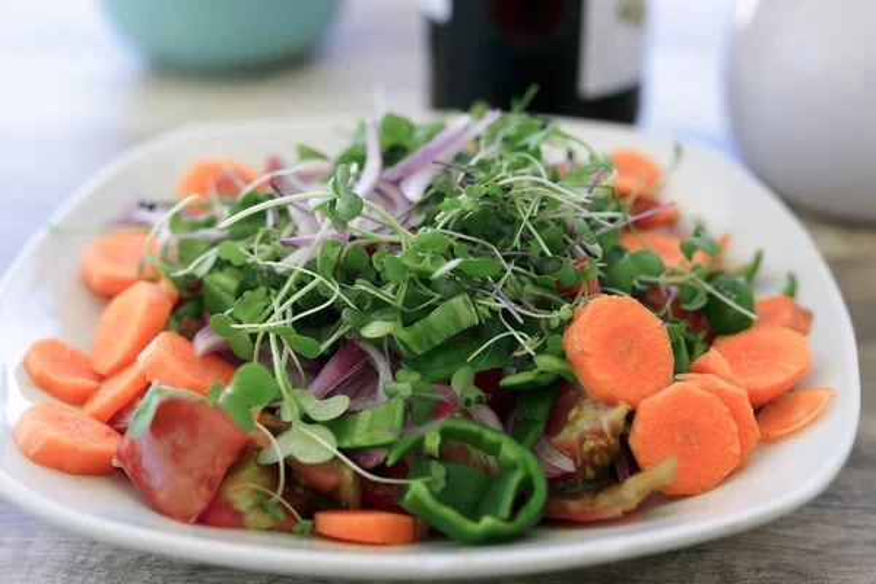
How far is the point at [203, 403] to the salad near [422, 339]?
Roughly 2.4 inches
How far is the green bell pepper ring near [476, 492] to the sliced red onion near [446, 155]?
Roughly 5.3 inches
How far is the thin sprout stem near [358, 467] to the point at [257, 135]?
Roughly 9.2 inches
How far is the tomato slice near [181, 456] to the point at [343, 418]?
Roughly 1.8 inches
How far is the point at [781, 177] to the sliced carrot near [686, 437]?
Roughly 9.2 inches
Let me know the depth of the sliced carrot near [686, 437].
Roughly 15.2 inches
